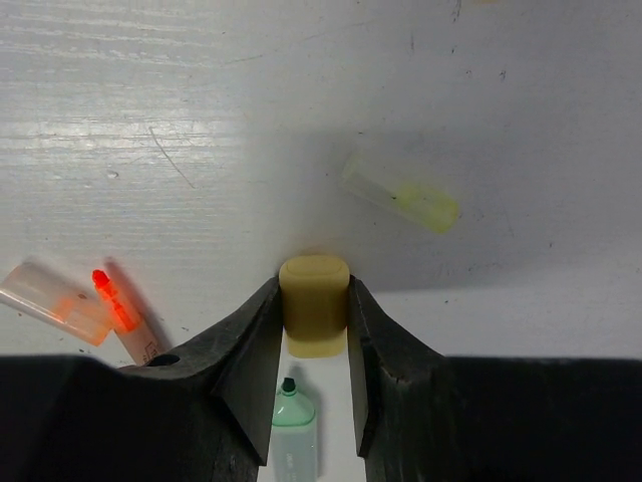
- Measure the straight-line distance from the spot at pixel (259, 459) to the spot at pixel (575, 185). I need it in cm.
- Around 13.0 centimeters.
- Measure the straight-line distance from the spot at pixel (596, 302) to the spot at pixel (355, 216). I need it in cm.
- Around 11.2 centimeters.
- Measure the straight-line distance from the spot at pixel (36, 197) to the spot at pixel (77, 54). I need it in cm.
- Around 5.0 centimeters.
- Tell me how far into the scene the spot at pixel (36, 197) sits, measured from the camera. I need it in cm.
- Around 12.6 centimeters.
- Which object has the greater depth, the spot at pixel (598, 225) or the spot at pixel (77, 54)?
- The spot at pixel (598, 225).
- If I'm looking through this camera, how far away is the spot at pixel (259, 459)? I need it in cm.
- Around 9.9 centimeters.
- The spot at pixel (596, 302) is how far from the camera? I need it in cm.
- Around 16.4 centimeters.
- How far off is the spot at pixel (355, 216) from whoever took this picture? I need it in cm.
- Around 13.5 centimeters.
